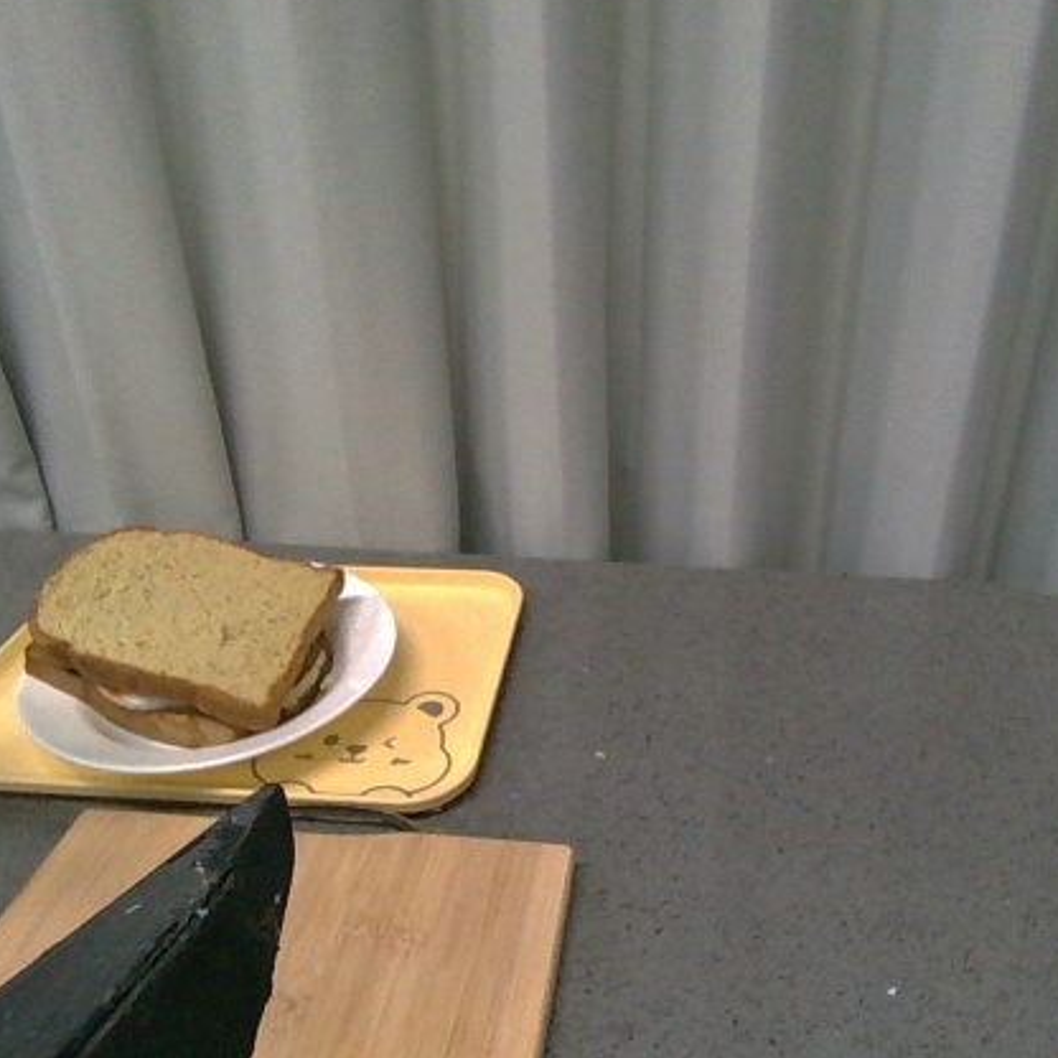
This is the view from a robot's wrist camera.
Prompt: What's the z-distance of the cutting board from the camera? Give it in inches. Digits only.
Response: 14.4

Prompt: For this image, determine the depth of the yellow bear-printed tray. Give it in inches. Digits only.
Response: 21.6

